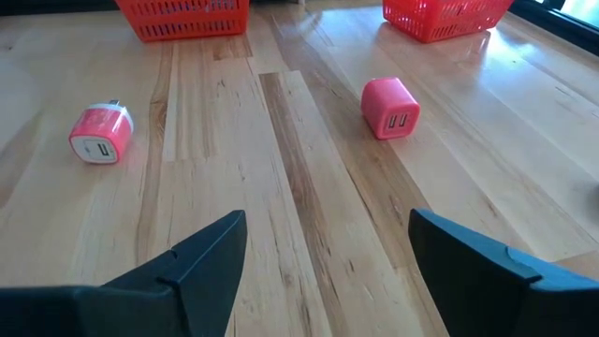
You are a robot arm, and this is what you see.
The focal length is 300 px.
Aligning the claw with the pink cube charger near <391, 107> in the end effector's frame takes 53 millimeters right and 19 millimeters up.
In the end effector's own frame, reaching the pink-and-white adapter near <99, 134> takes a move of 150 millimeters left, 6 millimeters up and 102 millimeters forward.
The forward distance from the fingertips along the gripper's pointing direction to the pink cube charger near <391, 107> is 132 millimeters.
